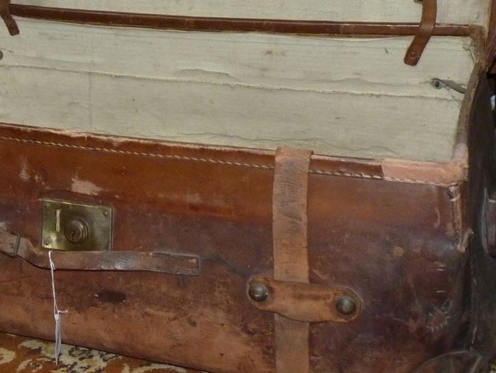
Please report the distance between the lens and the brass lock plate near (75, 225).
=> Approximately 131.8 cm.
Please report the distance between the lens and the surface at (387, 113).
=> Approximately 165.5 cm.
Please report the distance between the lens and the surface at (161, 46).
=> Approximately 174.5 cm.
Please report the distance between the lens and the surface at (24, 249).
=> Approximately 133.4 cm.
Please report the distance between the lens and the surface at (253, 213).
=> Approximately 126.1 cm.
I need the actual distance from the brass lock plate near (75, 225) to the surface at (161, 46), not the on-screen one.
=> Approximately 47.2 cm.
